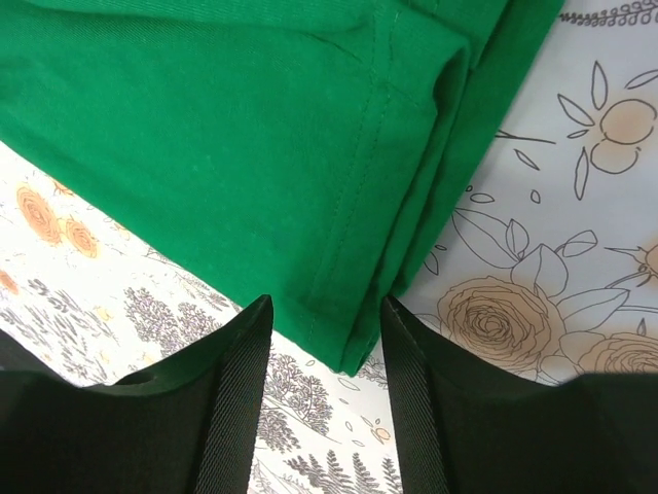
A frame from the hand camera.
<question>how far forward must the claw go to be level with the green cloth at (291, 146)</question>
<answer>0.029 m</answer>
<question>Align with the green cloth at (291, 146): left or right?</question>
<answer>left</answer>
